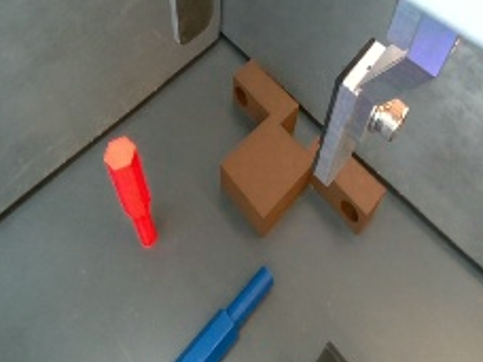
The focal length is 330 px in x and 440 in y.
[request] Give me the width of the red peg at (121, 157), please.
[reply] About 2.1 centimetres.
